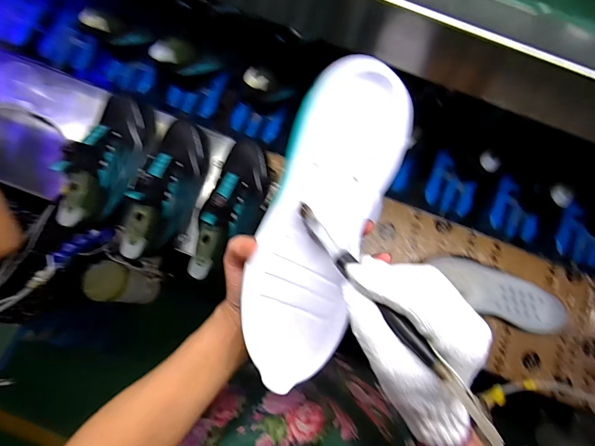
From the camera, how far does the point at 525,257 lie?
603mm

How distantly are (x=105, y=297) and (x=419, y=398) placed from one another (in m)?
0.599

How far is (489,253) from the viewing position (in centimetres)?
61.0

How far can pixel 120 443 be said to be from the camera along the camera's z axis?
30.3 centimetres

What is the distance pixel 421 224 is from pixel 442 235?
0.044 m

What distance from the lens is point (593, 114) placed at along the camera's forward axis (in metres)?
0.537

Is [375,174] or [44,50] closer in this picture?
[375,174]

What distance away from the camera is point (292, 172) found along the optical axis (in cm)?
27.9

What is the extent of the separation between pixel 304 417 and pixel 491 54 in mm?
635

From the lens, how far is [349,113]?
266mm

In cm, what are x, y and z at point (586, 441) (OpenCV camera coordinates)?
(54.1, 40.8, 58.7)

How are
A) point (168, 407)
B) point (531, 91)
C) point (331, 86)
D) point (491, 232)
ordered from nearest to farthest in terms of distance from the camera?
point (331, 86)
point (168, 407)
point (531, 91)
point (491, 232)

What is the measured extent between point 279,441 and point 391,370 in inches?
6.60

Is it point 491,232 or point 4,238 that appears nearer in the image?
point 4,238

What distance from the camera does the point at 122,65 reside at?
695mm

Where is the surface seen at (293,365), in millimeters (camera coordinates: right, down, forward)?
(-2, 126, 298)

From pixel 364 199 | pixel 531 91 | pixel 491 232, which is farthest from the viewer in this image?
pixel 491 232

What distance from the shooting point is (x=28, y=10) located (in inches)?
28.82

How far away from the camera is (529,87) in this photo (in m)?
0.552

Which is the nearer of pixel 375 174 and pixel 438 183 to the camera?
pixel 375 174

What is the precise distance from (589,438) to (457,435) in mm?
600

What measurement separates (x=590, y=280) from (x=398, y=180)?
1.307 feet

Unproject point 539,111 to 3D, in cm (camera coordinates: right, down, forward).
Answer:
(43.1, -19.9, 56.3)
